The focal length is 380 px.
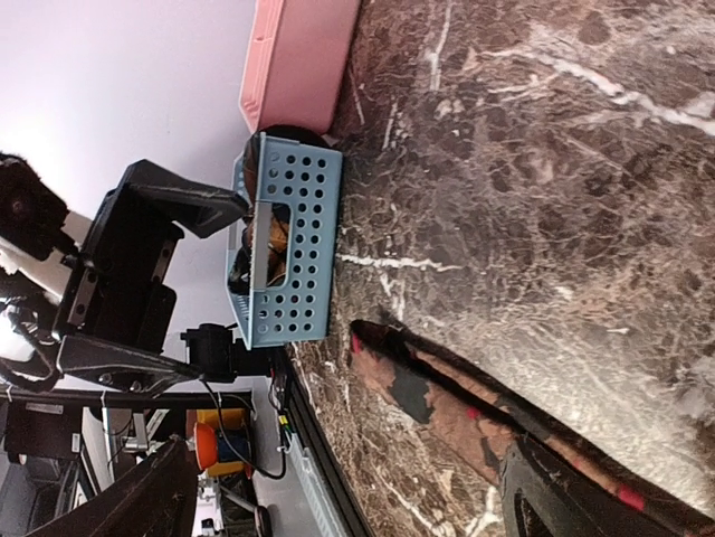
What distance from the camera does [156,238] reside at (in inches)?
8.93

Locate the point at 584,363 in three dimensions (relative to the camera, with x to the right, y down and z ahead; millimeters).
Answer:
(92, 36, 126)

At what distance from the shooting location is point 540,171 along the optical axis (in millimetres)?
151

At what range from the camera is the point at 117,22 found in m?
0.520

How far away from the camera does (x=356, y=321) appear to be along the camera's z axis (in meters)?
0.279

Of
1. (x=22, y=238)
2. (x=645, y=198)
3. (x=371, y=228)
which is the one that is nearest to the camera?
(x=645, y=198)

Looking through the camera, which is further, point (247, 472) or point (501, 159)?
point (247, 472)

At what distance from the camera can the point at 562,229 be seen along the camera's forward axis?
0.459 ft

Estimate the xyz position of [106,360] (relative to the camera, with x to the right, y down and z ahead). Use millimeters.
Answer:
(-114, 43, 154)

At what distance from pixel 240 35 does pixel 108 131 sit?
30.8cm

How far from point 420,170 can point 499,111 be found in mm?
77

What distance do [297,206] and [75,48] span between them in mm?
598

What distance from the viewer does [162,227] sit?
0.230 metres

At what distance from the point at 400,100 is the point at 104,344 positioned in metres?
0.250

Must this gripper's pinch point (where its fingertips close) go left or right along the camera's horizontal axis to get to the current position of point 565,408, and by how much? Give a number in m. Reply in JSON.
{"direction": "right", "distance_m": 0.089}

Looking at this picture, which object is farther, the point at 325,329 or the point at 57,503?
the point at 57,503

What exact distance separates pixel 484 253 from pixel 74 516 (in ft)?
0.624

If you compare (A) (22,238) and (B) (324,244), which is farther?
(B) (324,244)

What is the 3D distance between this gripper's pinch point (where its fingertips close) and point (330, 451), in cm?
31.9

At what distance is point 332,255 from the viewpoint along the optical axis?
378mm

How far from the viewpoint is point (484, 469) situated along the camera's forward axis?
6.19 inches

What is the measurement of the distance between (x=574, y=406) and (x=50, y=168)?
828 mm

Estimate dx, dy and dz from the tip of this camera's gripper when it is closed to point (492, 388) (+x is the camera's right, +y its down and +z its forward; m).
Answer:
(0.070, 0.006, 0.076)

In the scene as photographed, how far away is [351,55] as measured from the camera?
361 millimetres

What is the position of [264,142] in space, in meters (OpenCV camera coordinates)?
(-0.073, -0.112, 0.320)

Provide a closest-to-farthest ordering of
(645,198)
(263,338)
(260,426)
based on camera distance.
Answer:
(645,198) < (263,338) < (260,426)

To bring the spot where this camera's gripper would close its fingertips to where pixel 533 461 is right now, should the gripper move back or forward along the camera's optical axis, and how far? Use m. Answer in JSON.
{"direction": "back", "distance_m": 0.017}
